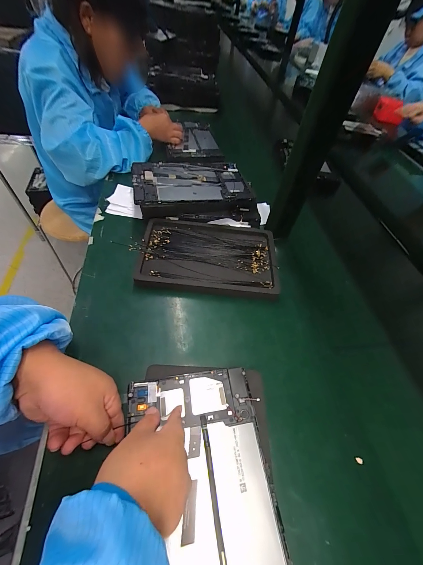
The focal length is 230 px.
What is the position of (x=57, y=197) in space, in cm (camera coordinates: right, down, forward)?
(-50.3, -27.8, 78.5)

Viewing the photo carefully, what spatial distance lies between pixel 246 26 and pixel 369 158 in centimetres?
153.2

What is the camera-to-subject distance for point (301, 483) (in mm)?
258

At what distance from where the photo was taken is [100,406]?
0.239 metres

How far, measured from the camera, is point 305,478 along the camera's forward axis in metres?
0.262

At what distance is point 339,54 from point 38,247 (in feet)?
5.308

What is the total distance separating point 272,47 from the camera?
1.385 metres

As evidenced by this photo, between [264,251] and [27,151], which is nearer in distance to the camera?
[264,251]

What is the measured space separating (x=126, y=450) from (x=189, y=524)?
0.344 ft

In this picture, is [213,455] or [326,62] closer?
[213,455]

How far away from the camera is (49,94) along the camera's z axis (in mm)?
517

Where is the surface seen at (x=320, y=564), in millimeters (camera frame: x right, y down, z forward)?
(107, 275, 222)

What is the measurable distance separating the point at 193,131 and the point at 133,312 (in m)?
0.607

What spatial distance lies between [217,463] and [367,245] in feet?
2.132

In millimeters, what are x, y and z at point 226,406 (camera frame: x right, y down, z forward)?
(18, 154, 288)

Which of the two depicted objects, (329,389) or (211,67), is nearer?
(329,389)

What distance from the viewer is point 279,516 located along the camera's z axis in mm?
232

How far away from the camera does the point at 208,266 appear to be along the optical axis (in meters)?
0.427

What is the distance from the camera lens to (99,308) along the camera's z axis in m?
0.359

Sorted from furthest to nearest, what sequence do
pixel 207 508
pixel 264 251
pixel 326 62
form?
pixel 264 251 → pixel 326 62 → pixel 207 508

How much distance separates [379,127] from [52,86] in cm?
102.4

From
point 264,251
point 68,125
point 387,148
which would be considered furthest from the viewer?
point 387,148

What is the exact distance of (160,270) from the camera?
40.7 centimetres
